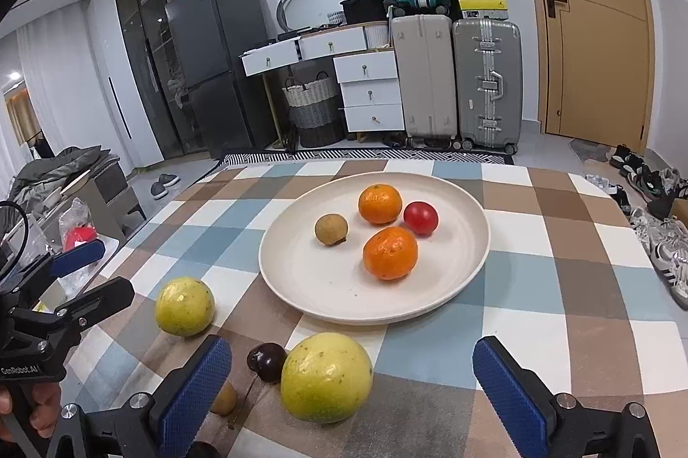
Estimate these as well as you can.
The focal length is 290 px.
Sliding a ruler held flat across the picture from its bottom edge upward, which of the dark cherry @ (265, 361) or the small brown fruit @ (332, 229) does the ruler reach first?
A. the small brown fruit
B. the dark cherry
B
Reading the picture like a line of English text, which of the dark cherry @ (265, 361) or the red fruit @ (420, 217) would you reach first?
A. the red fruit
B. the dark cherry
B
Which wording, farther from or closer to, turns 'the small brown fruit @ (332, 229) is ___ the lens than the large yellow-green fruit @ (326, 377)' into an incorrect statement?
A. closer to
B. farther from
A
For a person facing the camera, which one is on their right, the dark cherry @ (265, 361) or the red fruit @ (420, 217)?
A. the dark cherry
B. the red fruit
A
